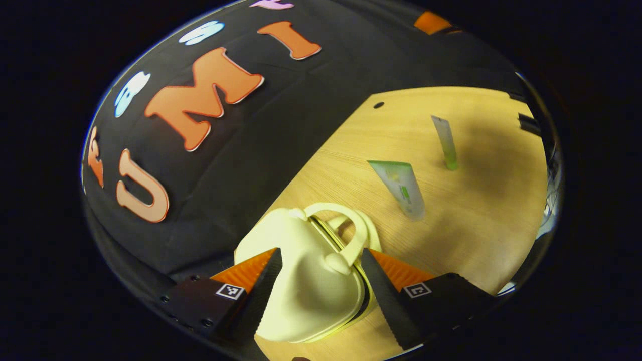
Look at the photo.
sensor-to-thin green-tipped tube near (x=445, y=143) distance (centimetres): 22.3
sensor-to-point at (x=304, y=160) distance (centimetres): 68.2
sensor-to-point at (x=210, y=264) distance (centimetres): 57.3
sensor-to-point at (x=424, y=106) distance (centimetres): 43.9
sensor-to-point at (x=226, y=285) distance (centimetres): 6.8
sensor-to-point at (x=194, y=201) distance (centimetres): 48.6
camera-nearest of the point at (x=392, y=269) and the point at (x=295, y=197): point at (x=392, y=269)
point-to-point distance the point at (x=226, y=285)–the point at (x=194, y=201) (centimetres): 60.2
